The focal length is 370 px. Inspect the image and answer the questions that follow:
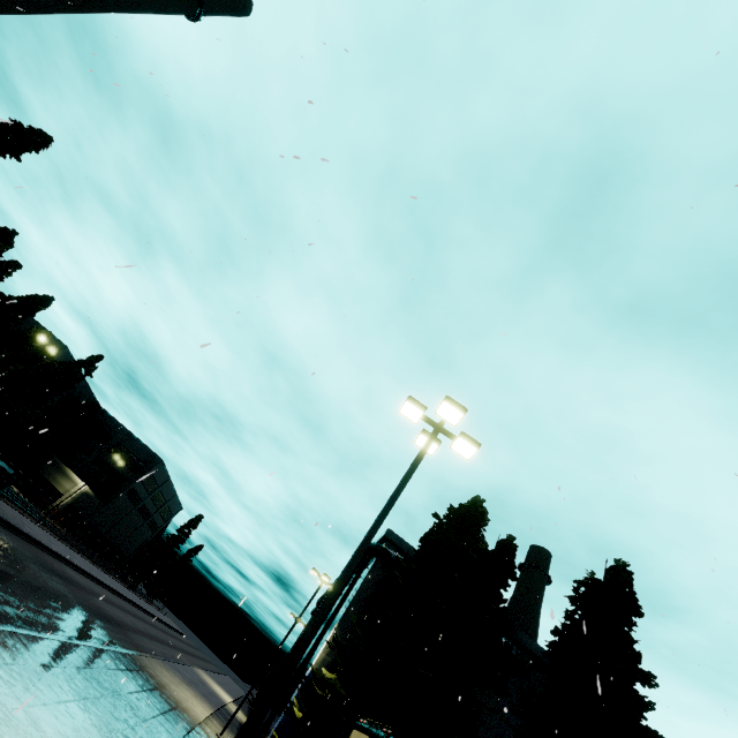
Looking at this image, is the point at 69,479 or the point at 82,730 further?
the point at 69,479

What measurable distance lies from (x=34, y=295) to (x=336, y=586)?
182 ft

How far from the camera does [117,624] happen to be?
2595cm

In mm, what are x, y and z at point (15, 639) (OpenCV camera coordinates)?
(-9324, 7133, 9734)

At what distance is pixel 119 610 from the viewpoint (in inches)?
1281

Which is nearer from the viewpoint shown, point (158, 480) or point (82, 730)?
point (82, 730)

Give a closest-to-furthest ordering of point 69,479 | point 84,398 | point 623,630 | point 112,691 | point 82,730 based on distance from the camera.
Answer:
point 82,730 → point 112,691 → point 623,630 → point 69,479 → point 84,398

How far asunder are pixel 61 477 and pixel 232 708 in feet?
121

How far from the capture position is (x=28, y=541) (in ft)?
81.3

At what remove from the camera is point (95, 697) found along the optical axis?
10812mm

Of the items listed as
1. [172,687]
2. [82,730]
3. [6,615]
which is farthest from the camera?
[172,687]

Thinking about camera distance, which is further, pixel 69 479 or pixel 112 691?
pixel 69 479

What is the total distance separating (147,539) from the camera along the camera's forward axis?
75.7 m

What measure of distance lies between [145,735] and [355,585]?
89.9ft

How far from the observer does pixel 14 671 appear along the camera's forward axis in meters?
8.28

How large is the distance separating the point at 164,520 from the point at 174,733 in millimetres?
74895

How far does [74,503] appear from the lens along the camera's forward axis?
50.8 metres

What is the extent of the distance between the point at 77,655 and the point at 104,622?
13.7 m

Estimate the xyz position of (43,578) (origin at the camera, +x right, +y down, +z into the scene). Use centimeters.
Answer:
(-1742, 1119, 1973)

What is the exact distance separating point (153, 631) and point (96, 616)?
2361 centimetres

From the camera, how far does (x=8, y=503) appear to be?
99.3 feet

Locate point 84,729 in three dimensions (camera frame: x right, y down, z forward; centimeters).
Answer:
(-668, 847, 867)

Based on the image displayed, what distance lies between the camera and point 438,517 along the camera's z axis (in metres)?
20.3
